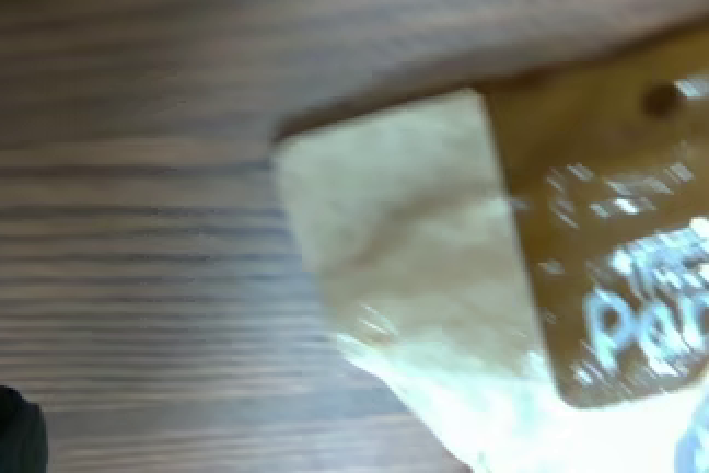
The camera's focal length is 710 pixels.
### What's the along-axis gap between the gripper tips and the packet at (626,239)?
Estimated 4.6cm.

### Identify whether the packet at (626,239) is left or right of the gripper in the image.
That's right.

